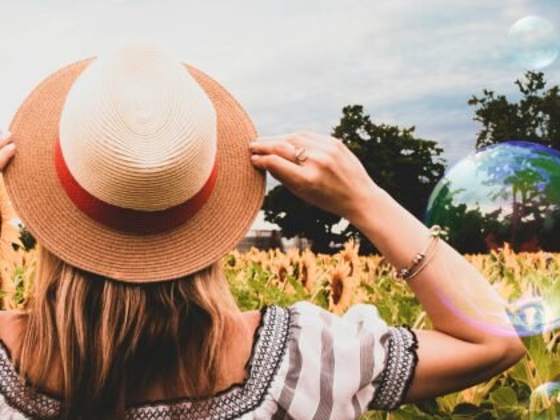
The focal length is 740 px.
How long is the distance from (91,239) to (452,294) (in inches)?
32.5

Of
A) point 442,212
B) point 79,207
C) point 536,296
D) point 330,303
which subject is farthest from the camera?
point 442,212

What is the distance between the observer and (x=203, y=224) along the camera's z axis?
162 centimetres

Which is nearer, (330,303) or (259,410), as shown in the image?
(259,410)

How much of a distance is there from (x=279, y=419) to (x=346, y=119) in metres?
53.2

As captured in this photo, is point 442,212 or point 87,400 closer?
point 87,400

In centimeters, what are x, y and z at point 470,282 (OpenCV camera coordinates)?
(43, 16, 179)

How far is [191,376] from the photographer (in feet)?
5.45

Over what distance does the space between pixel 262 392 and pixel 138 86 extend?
74cm

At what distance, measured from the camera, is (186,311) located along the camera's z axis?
165 centimetres

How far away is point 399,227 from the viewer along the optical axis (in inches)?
69.2

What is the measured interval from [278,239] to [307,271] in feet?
34.4

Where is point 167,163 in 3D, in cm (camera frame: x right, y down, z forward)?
(-22, -9, 143)

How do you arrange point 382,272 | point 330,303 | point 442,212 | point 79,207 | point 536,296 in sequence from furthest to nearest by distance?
point 382,272
point 442,212
point 330,303
point 536,296
point 79,207

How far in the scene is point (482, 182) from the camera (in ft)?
18.7

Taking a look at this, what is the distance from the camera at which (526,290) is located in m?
3.20

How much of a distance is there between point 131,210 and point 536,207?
460cm

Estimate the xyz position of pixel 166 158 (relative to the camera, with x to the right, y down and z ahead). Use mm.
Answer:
(-224, -101, 1422)

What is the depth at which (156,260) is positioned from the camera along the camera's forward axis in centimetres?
156

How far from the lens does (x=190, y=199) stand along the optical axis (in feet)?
5.08

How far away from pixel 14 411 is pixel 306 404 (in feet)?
2.11

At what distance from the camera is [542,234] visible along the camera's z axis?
5.52 m

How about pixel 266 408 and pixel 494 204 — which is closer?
pixel 266 408
